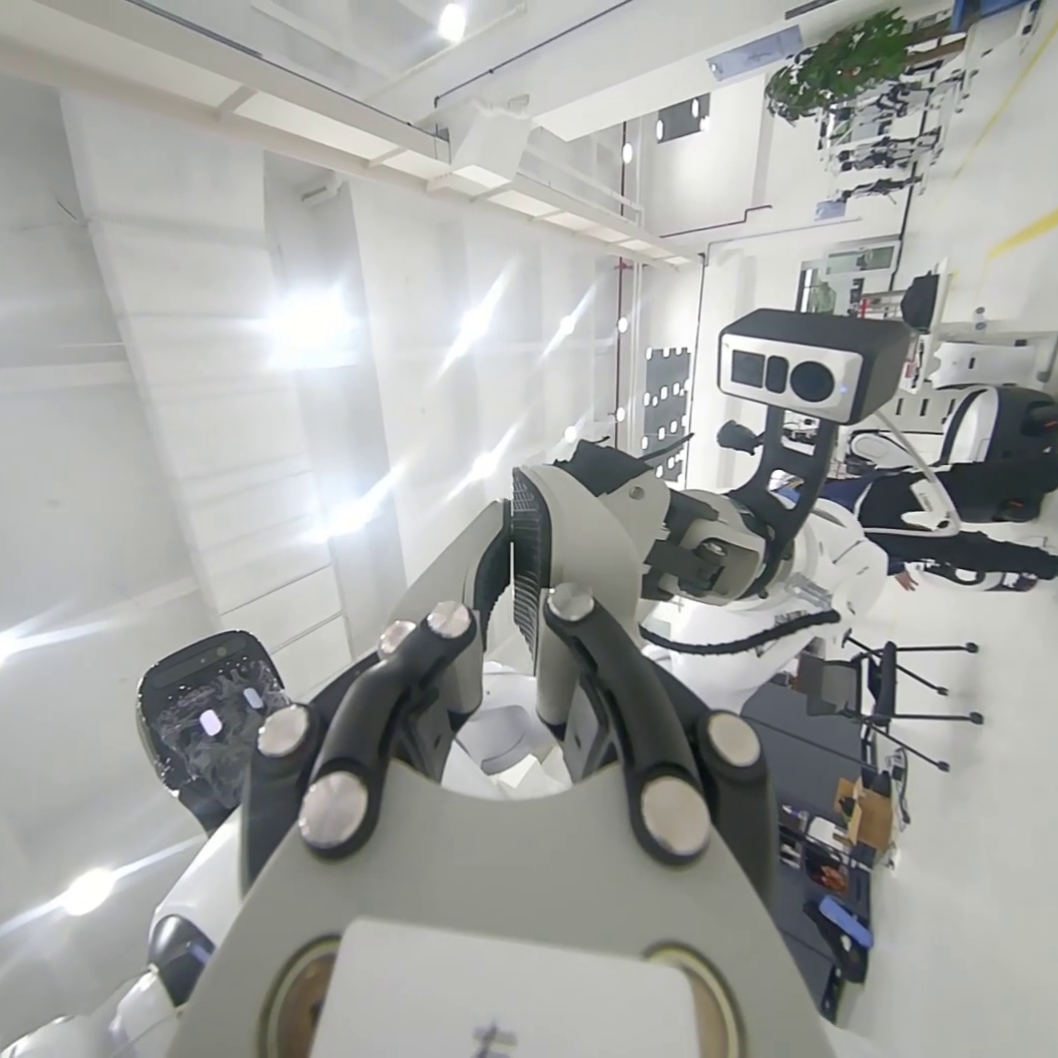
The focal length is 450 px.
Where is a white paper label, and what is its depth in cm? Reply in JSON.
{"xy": [410, 990], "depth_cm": 4.8}
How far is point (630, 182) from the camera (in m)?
6.158
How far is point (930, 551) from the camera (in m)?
1.636
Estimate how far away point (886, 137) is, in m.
4.762
